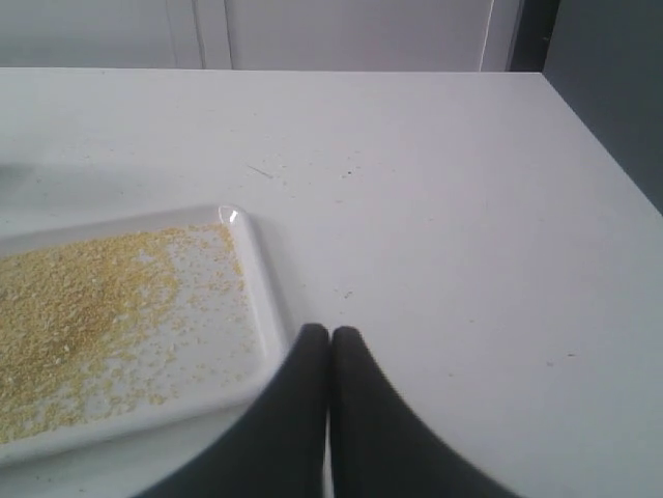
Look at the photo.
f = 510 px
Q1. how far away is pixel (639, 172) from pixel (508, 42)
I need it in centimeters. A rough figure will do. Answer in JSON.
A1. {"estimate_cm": 36}

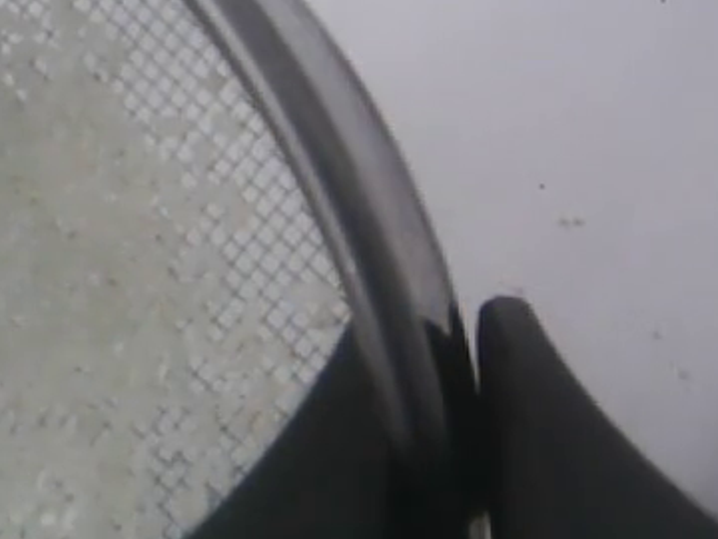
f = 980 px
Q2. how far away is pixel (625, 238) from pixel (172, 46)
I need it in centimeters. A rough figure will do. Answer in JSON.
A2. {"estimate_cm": 10}

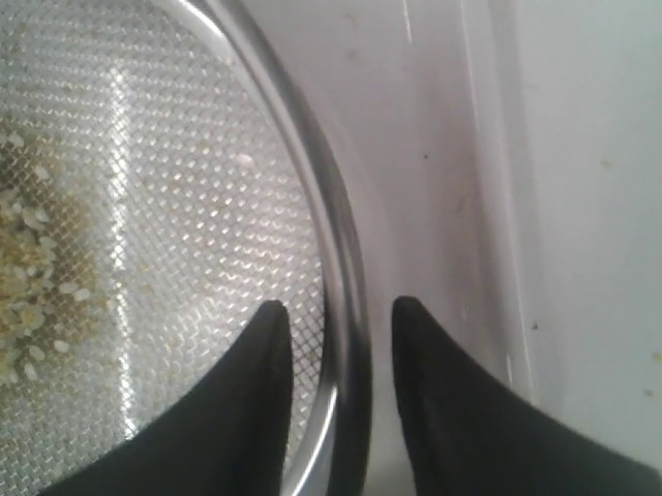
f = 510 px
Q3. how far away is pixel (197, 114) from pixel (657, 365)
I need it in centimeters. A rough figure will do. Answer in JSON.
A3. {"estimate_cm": 13}

